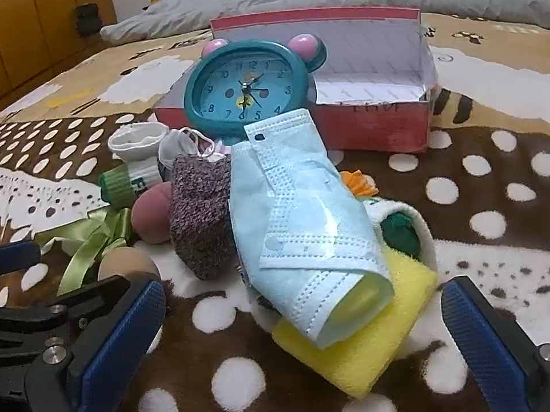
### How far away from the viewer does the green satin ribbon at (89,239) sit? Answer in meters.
Estimated at 0.232 meters.

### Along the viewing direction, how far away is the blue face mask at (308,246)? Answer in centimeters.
The camera is 15.1 centimeters from the blue face mask at (308,246).

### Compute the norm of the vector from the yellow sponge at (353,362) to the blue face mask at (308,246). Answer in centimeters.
Around 5.6 centimeters, point to point.

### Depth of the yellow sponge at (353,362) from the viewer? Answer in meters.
About 0.137 meters.

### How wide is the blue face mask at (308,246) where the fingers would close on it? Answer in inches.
2.5 inches

